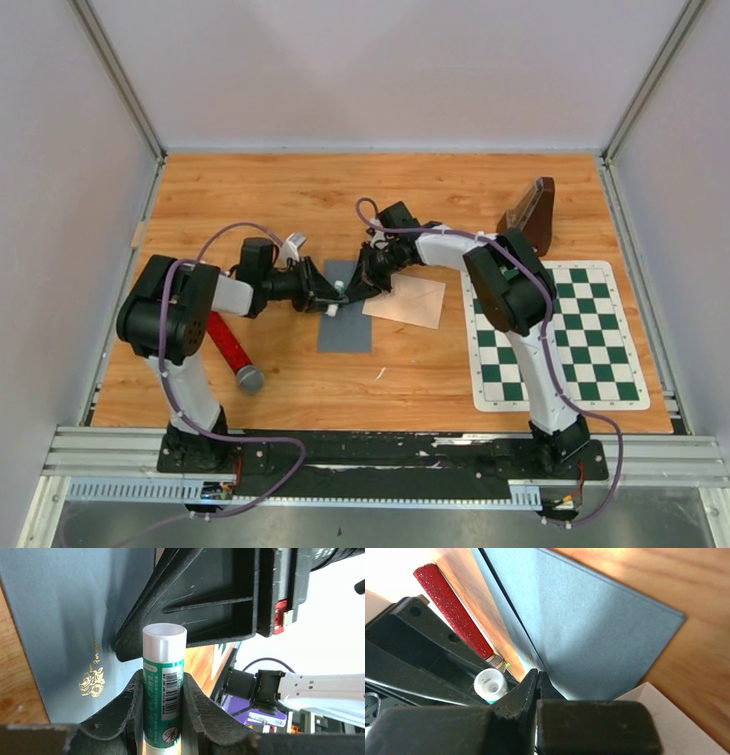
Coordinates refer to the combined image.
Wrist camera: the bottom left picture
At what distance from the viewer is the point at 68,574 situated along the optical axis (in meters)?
0.10

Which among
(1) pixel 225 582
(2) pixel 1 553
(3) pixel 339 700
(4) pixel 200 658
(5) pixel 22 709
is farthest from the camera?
(3) pixel 339 700

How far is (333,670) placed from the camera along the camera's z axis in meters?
0.83

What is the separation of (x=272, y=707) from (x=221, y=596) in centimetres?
45.4

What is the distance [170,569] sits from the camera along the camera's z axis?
0.425ft

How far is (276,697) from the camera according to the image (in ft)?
1.71

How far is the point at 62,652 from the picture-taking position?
4.37 inches

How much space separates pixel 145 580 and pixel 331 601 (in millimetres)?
725

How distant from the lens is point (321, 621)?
0.77 meters

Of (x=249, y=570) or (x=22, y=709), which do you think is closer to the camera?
(x=22, y=709)

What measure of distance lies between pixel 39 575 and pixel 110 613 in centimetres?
4.9

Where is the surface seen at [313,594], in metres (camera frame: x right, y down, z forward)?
(0.369, -0.161, 0.735)

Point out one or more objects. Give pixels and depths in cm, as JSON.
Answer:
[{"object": "green-and-white glue stick", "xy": [163, 680], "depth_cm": 11.2}]

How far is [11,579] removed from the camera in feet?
0.27

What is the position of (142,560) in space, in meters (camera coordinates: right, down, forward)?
(-0.025, -0.055, 0.153)

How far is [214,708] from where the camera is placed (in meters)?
0.09

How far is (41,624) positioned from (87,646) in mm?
32

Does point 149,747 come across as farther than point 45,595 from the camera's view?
Yes
